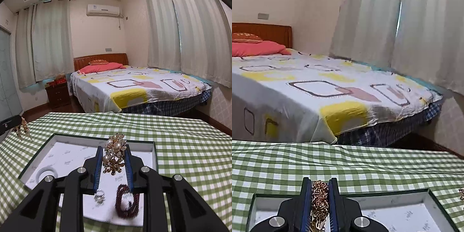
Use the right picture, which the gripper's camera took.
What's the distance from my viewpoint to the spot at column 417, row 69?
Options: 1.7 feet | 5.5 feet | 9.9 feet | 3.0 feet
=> 5.5 feet
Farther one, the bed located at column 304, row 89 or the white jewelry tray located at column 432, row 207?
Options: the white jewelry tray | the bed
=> the bed
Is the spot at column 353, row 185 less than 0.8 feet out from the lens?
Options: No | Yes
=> No
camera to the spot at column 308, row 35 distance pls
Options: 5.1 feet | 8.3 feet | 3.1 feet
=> 8.3 feet
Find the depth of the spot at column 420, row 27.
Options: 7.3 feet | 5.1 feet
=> 5.1 feet
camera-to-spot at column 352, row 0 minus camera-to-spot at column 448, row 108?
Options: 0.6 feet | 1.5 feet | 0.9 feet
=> 0.9 feet
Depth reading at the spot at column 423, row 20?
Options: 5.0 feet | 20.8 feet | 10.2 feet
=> 5.0 feet
